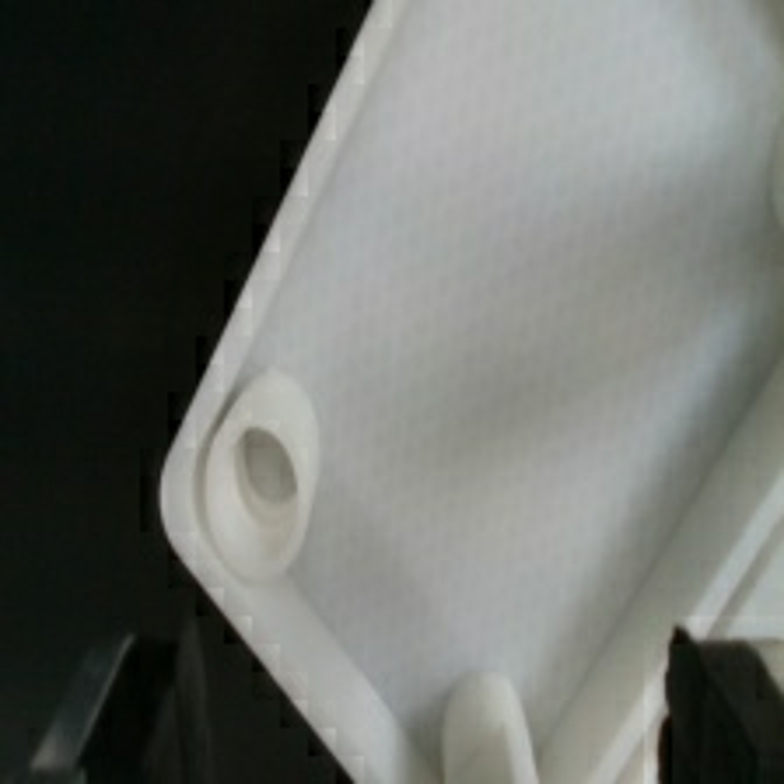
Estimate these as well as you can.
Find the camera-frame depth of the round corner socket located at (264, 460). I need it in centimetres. I'd estimate 20 centimetres.
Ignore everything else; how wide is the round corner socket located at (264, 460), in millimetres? I'd put it at 35 millimetres.
